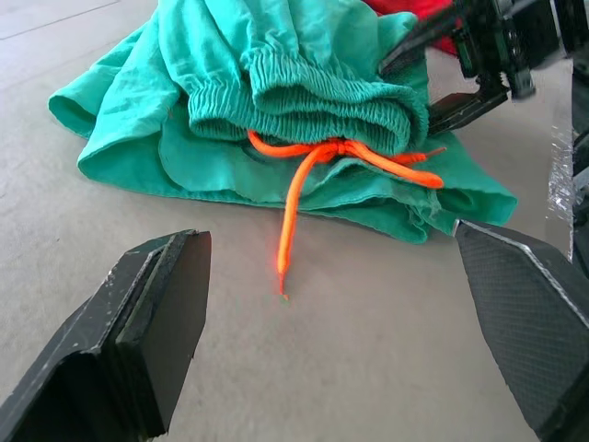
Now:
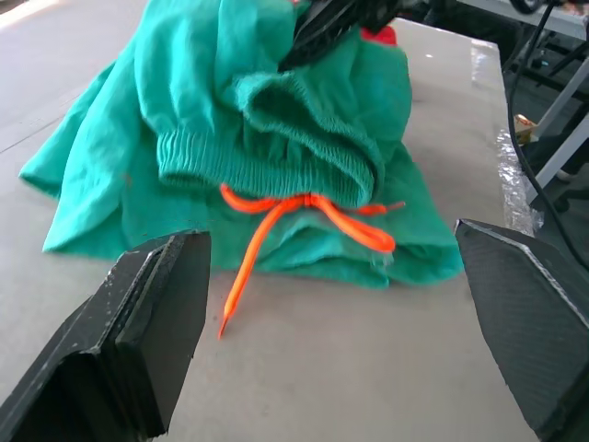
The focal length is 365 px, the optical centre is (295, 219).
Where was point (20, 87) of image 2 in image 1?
out of view
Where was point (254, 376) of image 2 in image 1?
[309, 245]
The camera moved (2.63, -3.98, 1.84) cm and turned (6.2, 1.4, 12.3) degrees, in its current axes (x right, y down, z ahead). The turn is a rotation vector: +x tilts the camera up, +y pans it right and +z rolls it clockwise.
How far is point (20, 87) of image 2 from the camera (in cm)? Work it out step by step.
Match in image 1: out of view, so can't triangulate
Depth: about 31.3 cm
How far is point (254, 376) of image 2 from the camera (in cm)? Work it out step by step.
Match in image 1: (309, 245)
Lens distortion: small
Corrected for the turn = (309, 245) rotated by (-6.2, -1.4, -12.3) degrees = (310, 282)
Shift in y = 282 - 376 = -94 px
Pixels from centre = 282 - 219 = 63 px
Depth = (focal length * move down - pixels from centre * move ahead) / shift = (365 * (-3.98) - 63 * 1.84) / (-94) = (-1452.7 - 115.92) / (-94) = -1568.62 / (-94) = 16.7 cm
